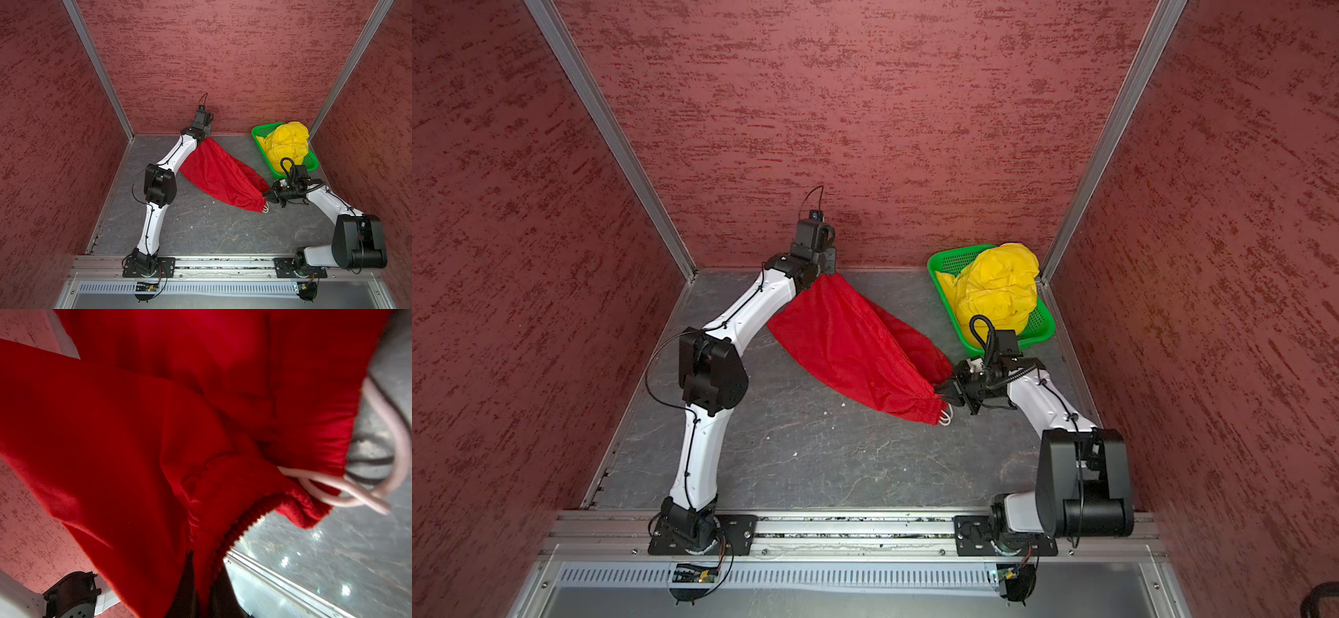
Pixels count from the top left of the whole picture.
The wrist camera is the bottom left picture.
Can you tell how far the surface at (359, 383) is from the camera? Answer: 0.084 m.
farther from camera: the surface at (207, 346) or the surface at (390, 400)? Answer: The surface at (207, 346).
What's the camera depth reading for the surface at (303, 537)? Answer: 0.198 m.
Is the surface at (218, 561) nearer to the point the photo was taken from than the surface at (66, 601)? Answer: Yes.
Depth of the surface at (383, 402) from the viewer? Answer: 0.087 m.
